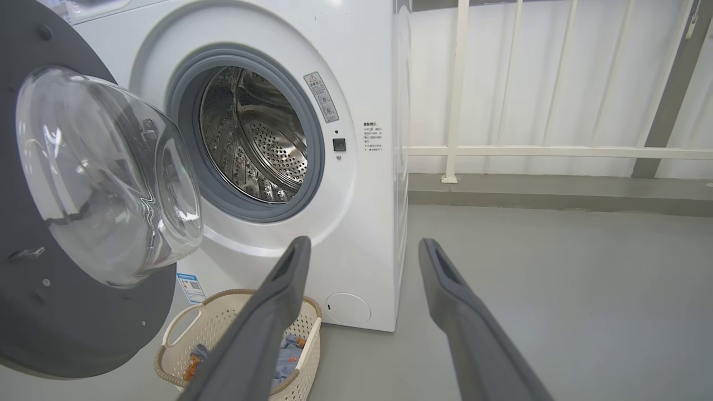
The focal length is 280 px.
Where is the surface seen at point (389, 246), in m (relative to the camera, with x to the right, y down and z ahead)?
(0.065, 0.088, 0.514)

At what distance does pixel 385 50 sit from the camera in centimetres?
37.7

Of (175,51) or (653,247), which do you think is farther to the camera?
(653,247)

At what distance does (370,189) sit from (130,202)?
328 millimetres

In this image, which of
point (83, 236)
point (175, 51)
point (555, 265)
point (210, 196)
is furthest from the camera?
point (555, 265)

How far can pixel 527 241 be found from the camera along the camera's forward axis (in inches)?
36.68

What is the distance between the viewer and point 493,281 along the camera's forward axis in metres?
0.774

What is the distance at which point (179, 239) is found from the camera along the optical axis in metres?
0.368

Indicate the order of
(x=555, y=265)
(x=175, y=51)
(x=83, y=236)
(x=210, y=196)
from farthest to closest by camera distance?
(x=555, y=265), (x=210, y=196), (x=175, y=51), (x=83, y=236)

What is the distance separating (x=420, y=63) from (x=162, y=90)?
957mm

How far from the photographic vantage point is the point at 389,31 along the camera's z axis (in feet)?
1.198

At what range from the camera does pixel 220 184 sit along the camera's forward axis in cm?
60.7

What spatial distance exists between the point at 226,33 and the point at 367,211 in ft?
1.211

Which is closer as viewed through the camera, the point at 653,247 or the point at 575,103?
the point at 653,247

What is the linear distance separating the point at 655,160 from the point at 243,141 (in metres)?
1.521

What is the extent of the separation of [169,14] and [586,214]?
4.595 feet

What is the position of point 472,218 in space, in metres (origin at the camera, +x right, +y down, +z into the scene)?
(0.470, 0.075, 1.098)

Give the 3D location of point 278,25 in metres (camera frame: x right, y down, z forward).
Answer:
(-0.114, -0.259, 0.406)

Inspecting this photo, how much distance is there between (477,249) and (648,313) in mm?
428

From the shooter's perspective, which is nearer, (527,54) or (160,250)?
(160,250)

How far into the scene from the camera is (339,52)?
0.393 meters

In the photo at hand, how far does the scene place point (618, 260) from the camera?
0.805 m

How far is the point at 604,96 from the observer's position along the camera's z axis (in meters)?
1.005
